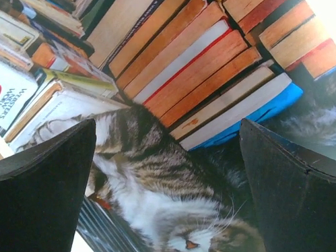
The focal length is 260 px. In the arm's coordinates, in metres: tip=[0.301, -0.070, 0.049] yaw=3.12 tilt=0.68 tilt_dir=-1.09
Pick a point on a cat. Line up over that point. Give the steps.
Cat: at (172, 216)
Going straight down, the gripper lands at: (183, 108)
Error right in the image ~ -0.009 m
Error up in the image ~ -0.095 m
Image right, in the arm's axes = (cos(yaw), sin(yaw)) = (cos(3.12), sin(3.12)) = (-1.000, 0.022)
Image up, in the arm's axes = (-sin(yaw), cos(yaw)) = (-0.022, -1.000)
Move = error right * image right + error up * image up = -0.009 * (-1.000, 0.022) + (-0.095) * (-0.022, -1.000) = (0.011, 0.095) m
Goal = tip + move = (0.301, -0.070) + (0.011, 0.095) = (0.312, 0.025) m
Length of the move = sqrt(0.011**2 + 0.095**2) = 0.096 m
Already lined up (within 0.02 m)? 0.096 >= 0.02, so no
